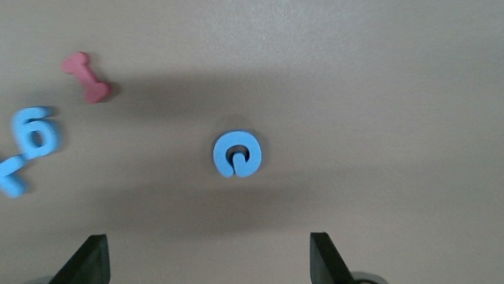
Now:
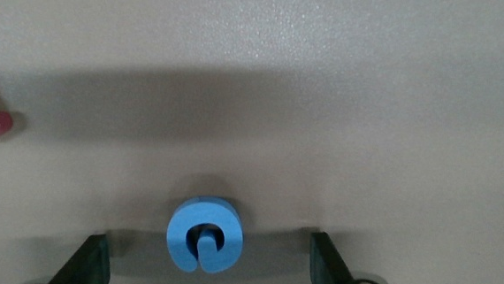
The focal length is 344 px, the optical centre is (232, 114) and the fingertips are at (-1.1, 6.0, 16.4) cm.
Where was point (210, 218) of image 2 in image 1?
[240, 141]
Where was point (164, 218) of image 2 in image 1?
[210, 145]
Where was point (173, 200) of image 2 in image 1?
[215, 132]
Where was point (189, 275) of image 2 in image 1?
[227, 181]
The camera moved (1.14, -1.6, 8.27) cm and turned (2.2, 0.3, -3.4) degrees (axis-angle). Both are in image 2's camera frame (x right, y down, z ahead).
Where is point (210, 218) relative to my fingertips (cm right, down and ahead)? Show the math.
In image 1: (240, 141)
Lens distortion: small
Corrected for the turn = (240, 141) rotated by (-2.2, -0.3, 3.4) degrees = (236, 155)
Disparity in y = 155 − 218 = -63 px
Pixels from centre = 155 − 114 = 41 px
Depth = (focal length × move down − pixels from centre × move ahead) ÷ disparity = (344 × (-1.6) − 41 × 8.27) ÷ (-63) = (-550.4 − 339.07) ÷ (-63) = -889.47 ÷ (-63) = 14.1 cm
Right of the camera = (x − centre x) × depth ÷ focal length = (210 − 232) × 14.1 ÷ 344 = -0.9 cm
Down from the camera = (y − centre y) × depth ÷ focal length = (218 − 114) × 14.1 ÷ 344 = 4.3 cm
Offset = (right, down, depth) − fingertips = (-0.9, 4.3, 14.1) − (-1.1, 6.0, 16.4) = (0.2, -1.7, -2.3) cm
Would closing now pinch that exact spot? no
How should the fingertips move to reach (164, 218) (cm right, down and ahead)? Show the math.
In image 1: (210, 145)
Lens distortion: small
Corrected for the turn = (210, 145) rotated by (-2.2, -0.3, 3.4) degrees = (206, 157)
Disparity in y = 157 − 218 = -61 px
Pixels from centre = 157 − 114 = 43 px
Depth = (focal length × move down − pixels from centre × move ahead) ÷ disparity = (344 × (-1.6) − 43 × 8.27) ÷ (-61) = (-550.4 − 355.61) ÷ (-61) = -906.01 ÷ (-61) = 14.9 cm
Right of the camera = (x − centre x) × depth ÷ focal length = (164 − 232) × 14.9 ÷ 344 = -2.9 cm
Down from the camera = (y − centre y) × depth ÷ focal length = (218 − 114) × 14.9 ÷ 344 = 4.5 cm
Offset = (right, down, depth) − fingertips = (-2.9, 4.5, 14.9) − (-1.1, 6.0, 16.4) = (-1.8, -1.5, -1.5) cm
Would closing now pinch that exact spot? maybe
